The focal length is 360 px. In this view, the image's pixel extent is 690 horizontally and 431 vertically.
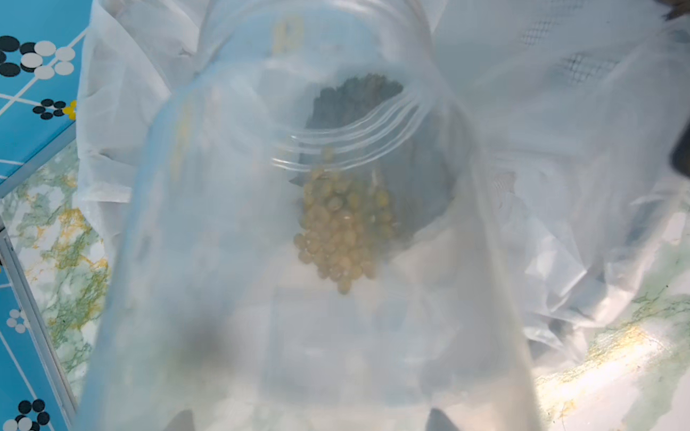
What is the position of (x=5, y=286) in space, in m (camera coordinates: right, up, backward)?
(-0.491, -0.095, -0.458)

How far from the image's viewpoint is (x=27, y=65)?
0.370m

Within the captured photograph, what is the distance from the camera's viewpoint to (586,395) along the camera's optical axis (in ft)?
1.237

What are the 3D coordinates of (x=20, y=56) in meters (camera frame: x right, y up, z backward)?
(-0.359, 0.165, -0.357)

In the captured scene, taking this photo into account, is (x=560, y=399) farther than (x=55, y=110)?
No

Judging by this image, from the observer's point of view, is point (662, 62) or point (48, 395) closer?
point (662, 62)

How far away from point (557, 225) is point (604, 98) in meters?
0.049

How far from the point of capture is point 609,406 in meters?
0.375

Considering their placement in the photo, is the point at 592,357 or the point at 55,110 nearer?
the point at 592,357

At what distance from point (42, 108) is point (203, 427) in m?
0.472

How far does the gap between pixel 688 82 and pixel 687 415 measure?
1.265 feet

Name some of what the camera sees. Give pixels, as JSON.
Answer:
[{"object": "clear lidless plastic jar", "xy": [301, 269]}]

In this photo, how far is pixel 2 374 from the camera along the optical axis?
408 millimetres

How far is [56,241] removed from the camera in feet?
1.446

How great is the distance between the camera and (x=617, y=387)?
1.231ft

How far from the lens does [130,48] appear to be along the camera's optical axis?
0.517 ft

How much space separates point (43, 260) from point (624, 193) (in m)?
0.597

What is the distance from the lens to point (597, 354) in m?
0.379
